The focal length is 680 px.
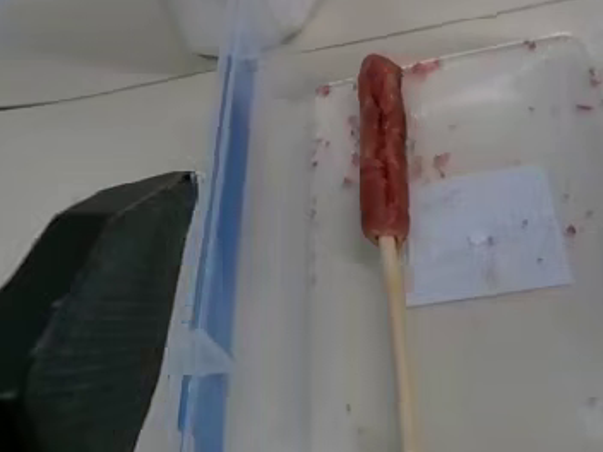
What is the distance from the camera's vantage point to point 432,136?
0.261m

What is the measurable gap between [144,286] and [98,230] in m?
0.011

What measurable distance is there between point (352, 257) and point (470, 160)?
0.059 m

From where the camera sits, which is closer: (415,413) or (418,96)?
(415,413)

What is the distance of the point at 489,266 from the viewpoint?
219 millimetres

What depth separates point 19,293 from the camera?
68 millimetres

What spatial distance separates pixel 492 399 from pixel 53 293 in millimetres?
154

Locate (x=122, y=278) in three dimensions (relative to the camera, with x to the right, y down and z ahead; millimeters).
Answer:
(-19, 5, 76)

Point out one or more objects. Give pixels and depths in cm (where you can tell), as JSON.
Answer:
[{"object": "wooden skewer", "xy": [398, 343], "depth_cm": 21.0}, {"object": "clear plastic box", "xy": [525, 380]}, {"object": "reddish sausage", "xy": [382, 148], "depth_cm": 25.0}]

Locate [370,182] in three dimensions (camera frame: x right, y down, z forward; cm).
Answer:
(2.4, -1.5, 24.0)

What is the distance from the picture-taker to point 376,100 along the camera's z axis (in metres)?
0.267

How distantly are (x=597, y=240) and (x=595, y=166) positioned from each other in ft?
0.100

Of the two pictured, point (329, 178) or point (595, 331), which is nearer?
point (595, 331)

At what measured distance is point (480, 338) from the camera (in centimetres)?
20.6

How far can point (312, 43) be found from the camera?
0.310 meters

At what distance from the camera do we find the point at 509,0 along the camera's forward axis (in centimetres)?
29.1

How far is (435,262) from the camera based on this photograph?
0.745 feet

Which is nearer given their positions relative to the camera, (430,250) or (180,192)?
(180,192)
